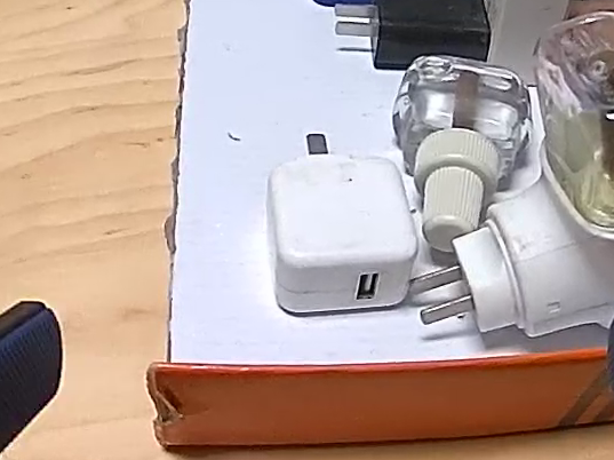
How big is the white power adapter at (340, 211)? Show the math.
True span ≈ 4.6 cm
Opposite edges: (336, 156), (348, 310)
Span in the image = √((348 − 336)² + (310 − 156)²) = 154 px
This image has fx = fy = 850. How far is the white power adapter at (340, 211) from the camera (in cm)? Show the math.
Distance = focal length × true span / span in the image = 850 × 4.6 / 154 = 25.4 cm
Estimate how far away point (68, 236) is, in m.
0.267
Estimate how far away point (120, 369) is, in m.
0.233
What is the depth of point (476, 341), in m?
0.245
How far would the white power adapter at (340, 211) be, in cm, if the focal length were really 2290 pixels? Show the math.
Distance = focal length × true span / span in the image = 2290 × 4.6 / 154 = 68.4 cm
